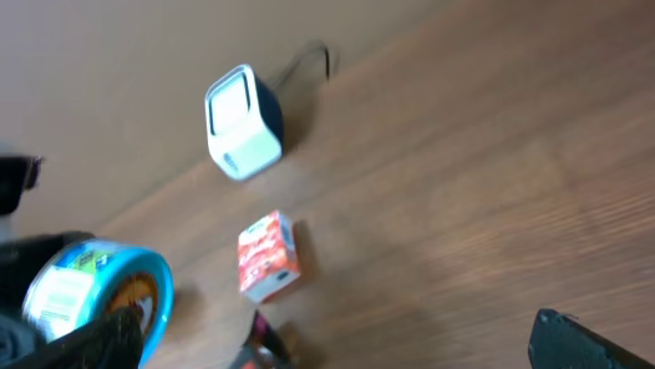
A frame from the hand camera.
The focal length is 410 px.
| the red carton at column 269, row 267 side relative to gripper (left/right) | Left. |
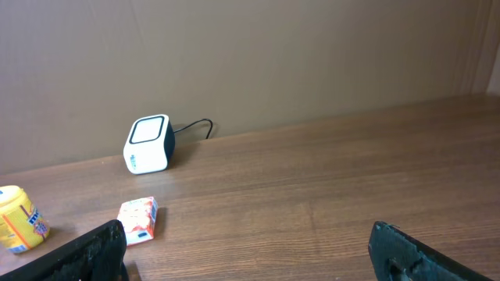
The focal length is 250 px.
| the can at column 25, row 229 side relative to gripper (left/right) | Left. |
